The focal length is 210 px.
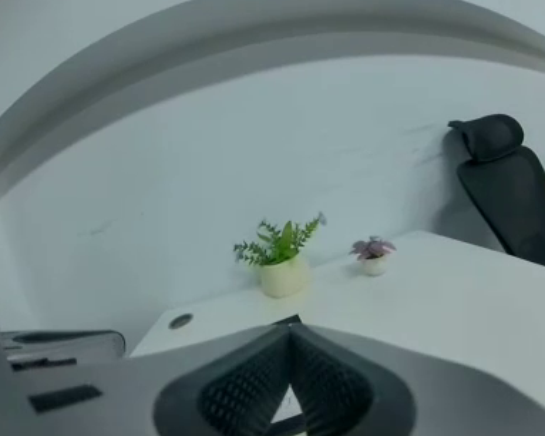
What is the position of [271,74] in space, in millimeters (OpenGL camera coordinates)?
(-8, 401, -538)

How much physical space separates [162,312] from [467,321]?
0.733 metres

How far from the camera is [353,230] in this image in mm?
602

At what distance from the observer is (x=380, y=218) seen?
23.74 inches

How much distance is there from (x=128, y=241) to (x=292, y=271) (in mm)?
476

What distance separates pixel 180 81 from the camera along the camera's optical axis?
0.525 m

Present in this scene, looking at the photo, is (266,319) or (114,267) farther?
(114,267)

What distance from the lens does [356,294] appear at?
0.392 m

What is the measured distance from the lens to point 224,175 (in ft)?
1.850

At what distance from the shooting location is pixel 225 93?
0.538 meters

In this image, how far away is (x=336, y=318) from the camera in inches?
13.54

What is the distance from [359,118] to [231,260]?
1.802 ft

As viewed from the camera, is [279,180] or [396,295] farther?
[279,180]

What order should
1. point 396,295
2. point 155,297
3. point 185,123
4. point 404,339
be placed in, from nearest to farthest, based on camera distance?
1. point 404,339
2. point 396,295
3. point 185,123
4. point 155,297

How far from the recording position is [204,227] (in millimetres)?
576

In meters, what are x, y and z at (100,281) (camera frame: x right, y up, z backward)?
(-0.550, -0.199, -0.575)

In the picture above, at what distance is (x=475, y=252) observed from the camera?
13.66 inches

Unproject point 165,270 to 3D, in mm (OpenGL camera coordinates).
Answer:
(-309, -149, -582)

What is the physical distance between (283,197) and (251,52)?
0.432 m

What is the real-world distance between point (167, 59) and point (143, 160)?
305 mm

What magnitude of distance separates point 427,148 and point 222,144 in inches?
25.27

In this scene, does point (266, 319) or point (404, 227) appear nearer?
point (266, 319)

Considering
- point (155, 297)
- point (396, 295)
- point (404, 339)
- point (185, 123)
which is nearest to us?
point (404, 339)
